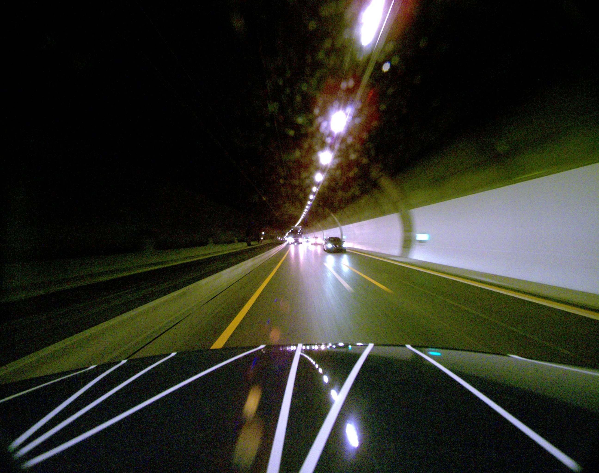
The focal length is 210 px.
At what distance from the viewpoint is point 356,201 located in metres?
20.3

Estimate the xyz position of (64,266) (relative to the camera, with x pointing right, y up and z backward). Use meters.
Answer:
(-9.71, -1.14, -8.65)

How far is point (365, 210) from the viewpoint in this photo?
781 inches

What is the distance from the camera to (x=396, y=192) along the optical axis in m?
13.1

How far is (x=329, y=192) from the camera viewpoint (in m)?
23.9

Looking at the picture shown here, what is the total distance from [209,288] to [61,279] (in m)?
7.80

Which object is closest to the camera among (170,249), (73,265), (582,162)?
(582,162)

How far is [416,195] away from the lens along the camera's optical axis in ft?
37.4

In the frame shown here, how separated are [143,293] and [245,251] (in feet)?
62.3

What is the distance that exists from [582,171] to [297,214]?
188 ft

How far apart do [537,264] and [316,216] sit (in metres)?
41.3

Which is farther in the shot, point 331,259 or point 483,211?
point 331,259

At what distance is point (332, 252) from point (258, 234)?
119 ft

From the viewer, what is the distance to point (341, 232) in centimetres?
3395

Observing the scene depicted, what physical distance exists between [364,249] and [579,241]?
55.2ft

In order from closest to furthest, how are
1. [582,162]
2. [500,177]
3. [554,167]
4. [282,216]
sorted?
1. [582,162]
2. [554,167]
3. [500,177]
4. [282,216]

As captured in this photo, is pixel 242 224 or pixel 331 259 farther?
pixel 242 224

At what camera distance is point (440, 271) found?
29.0 ft

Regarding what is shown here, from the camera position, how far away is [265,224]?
5761cm

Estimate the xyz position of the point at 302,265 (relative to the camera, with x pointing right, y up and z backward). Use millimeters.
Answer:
(127, -1524, -12152)

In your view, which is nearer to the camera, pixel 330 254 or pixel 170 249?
pixel 170 249

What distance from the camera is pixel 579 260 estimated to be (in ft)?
17.1

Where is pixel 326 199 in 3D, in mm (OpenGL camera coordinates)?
(3390, 5242, -27794)
